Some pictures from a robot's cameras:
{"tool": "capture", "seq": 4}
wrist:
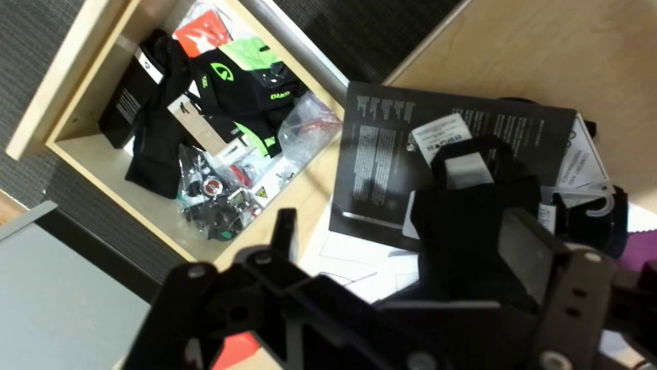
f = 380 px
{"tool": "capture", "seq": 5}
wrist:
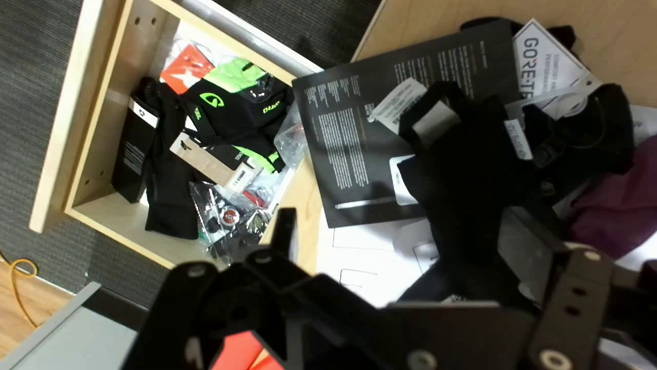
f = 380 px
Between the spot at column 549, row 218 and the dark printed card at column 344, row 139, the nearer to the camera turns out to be the spot at column 549, row 218.
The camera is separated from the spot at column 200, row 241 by 587 mm.
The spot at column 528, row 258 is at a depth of 139 mm.
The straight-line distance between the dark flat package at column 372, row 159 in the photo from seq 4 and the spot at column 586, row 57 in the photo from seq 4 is 161 mm.
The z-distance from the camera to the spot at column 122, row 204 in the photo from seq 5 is 581 mm.
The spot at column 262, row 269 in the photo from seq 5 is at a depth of 110 mm.
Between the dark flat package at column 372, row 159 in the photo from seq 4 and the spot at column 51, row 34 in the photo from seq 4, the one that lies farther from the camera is the spot at column 51, row 34 in the photo from seq 4.
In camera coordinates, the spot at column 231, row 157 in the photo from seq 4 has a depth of 557 mm.
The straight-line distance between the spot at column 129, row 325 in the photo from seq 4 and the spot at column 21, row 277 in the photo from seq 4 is 361 mm.
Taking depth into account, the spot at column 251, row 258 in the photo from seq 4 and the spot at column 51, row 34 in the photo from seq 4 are 1369 mm apart.
